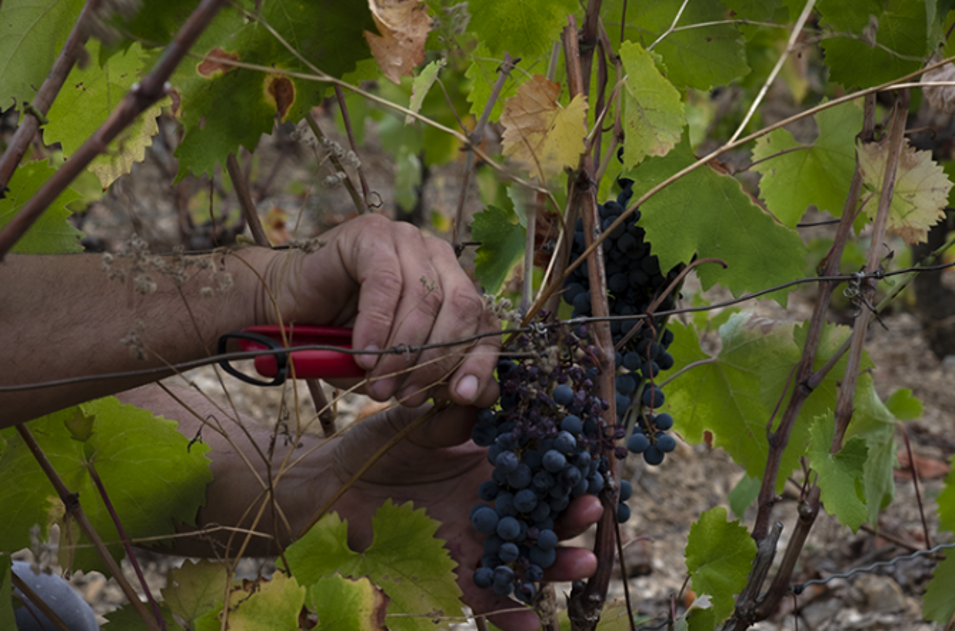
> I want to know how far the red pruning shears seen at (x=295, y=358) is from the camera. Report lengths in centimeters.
~64.2 cm
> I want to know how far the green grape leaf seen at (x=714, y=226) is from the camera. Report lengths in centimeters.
~74.3 cm
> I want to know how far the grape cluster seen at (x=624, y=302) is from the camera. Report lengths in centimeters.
~76.3 cm
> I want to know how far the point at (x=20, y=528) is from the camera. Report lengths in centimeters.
~76.0 cm
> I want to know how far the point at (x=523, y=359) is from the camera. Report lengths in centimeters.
~66.4 cm
